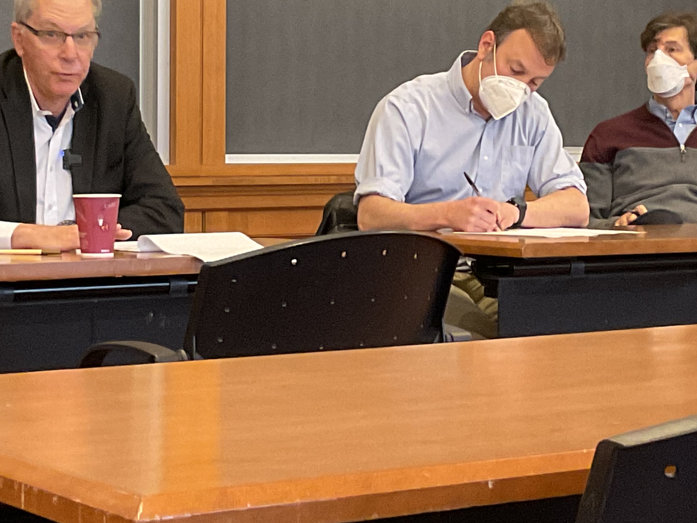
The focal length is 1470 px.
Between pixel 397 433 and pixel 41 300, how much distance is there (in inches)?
57.2

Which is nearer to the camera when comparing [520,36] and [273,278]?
[273,278]

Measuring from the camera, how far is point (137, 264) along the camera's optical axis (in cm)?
252

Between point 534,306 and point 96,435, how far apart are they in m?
1.91

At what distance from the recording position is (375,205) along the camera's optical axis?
345 centimetres

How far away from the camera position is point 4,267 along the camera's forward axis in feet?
7.95

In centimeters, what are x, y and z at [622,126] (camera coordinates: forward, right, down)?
(441, 83, -41)

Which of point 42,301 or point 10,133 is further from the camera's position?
point 10,133

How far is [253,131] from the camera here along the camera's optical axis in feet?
16.6

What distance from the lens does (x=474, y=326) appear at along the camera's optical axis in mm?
3091

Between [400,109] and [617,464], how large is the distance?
2.82 metres

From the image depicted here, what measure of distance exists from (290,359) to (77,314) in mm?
1015

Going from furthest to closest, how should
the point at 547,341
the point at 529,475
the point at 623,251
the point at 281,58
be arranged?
the point at 281,58 → the point at 623,251 → the point at 547,341 → the point at 529,475

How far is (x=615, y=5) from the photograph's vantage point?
575 centimetres

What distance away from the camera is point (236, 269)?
2.08 metres

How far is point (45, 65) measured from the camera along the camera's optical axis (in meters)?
3.09

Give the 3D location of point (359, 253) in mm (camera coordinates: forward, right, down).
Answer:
(2143, 16, -12)

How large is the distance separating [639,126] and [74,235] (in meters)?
2.22

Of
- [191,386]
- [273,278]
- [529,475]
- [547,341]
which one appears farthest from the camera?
[273,278]

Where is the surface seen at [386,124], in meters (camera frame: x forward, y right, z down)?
(3.60, 0.09, -0.34)

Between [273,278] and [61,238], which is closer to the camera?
[273,278]

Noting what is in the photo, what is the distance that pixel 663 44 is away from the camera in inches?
172

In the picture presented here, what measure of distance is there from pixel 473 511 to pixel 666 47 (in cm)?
305
